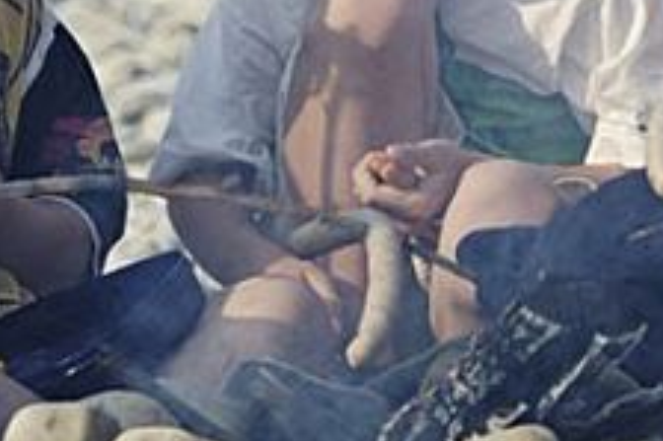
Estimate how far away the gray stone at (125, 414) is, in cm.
672.4
